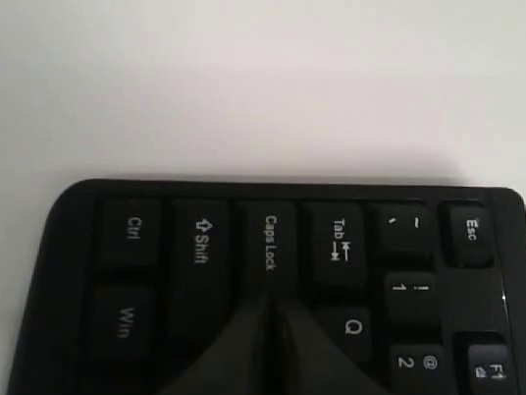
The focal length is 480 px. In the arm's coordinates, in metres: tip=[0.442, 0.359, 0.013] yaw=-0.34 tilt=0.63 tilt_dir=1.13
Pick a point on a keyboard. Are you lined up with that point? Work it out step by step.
Keyboard: at (415, 277)
Going straight down, the gripper lands at: (262, 351)
Error right in the image ≈ 0.039 m
Error up in the image ≈ 0.020 m
Image right, in the arm's axes = (cos(yaw), sin(yaw)) = (cos(-0.34), sin(-0.34)) = (0.943, -0.333)
Image up, in the arm's axes = (-sin(yaw), cos(yaw)) = (0.333, 0.943)
Move = error right × image right + error up × image up = 0.039 × (0.943, -0.333) + 0.020 × (0.333, 0.943) = (0.043, 0.006) m
Goal = tip + move = (0.442, 0.359) + (0.043, 0.006) = (0.485, 0.365) m
Distance to move = √(0.043² + 0.006²) = 0.043 m
Lined up (within 0.02 m)? 0.043 ≥ 0.02, so no
